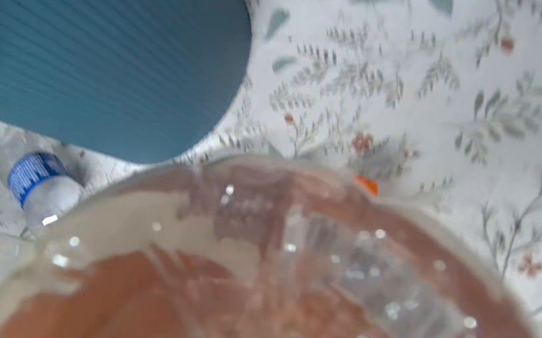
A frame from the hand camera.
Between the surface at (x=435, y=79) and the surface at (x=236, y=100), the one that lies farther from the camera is the surface at (x=236, y=100).
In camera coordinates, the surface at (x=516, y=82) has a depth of 0.310 m.
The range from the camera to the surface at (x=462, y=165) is 0.309 m.
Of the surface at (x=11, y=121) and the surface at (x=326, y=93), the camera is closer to the surface at (x=11, y=121).
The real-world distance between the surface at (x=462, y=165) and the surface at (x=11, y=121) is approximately 0.305 m.
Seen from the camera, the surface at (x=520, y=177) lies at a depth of 0.294 m.
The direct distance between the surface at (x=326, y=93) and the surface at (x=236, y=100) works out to 0.082 m.
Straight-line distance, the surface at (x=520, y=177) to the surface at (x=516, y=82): 0.059 m.
